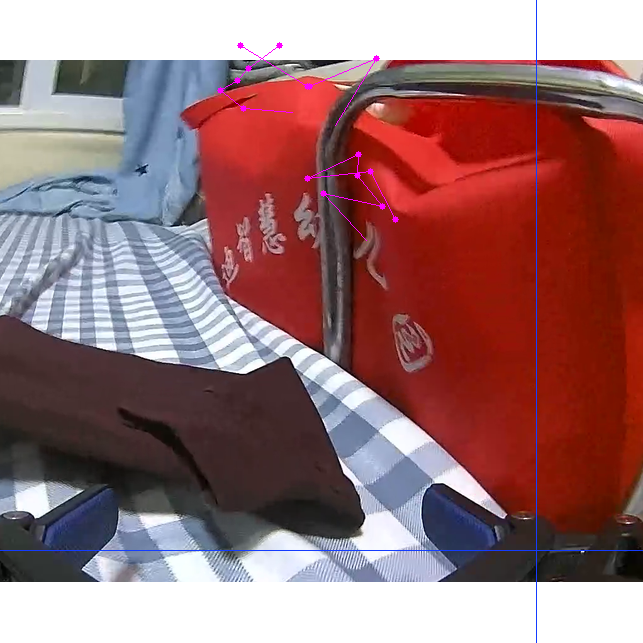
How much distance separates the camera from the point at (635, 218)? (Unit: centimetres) 17.1 centimetres
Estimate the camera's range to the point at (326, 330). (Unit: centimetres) 36.2 centimetres
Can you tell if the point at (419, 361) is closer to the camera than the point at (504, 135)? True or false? false
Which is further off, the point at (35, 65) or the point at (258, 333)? the point at (35, 65)
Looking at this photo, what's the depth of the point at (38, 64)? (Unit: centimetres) 111.5 centimetres
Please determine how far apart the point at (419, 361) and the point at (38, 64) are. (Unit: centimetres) 150.8 centimetres
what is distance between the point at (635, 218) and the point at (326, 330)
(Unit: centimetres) 24.1 centimetres
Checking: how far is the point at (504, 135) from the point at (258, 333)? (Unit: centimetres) 26.6 centimetres
